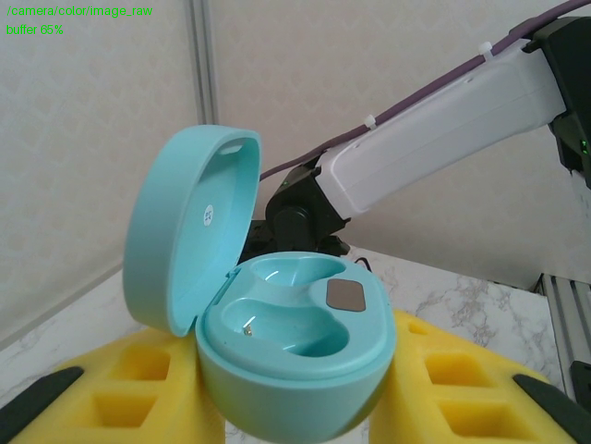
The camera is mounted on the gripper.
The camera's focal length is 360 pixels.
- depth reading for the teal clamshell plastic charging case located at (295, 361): 0.07 meters
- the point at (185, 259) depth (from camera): 0.08 meters
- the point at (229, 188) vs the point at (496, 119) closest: The point at (229, 188)
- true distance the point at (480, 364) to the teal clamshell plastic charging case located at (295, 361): 0.04 meters
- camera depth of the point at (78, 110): 0.55 meters
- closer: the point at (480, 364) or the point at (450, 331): The point at (480, 364)
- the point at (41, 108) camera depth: 0.50 meters
